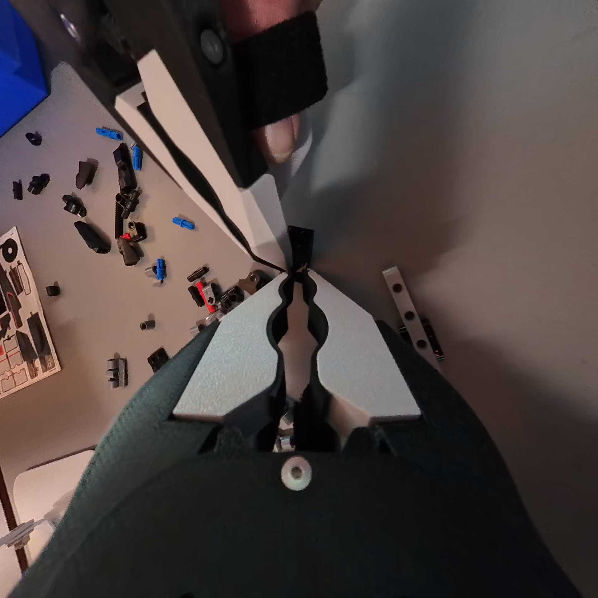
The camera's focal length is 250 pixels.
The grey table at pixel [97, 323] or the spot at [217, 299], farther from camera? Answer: grey table at pixel [97, 323]
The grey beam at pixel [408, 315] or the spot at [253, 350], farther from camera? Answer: grey beam at pixel [408, 315]
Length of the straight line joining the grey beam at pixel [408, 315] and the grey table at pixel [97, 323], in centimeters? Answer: 25.2
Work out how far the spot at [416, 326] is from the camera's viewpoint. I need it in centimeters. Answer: 13.4
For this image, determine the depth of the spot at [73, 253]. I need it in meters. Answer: 0.224
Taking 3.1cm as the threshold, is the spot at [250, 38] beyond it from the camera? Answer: Yes
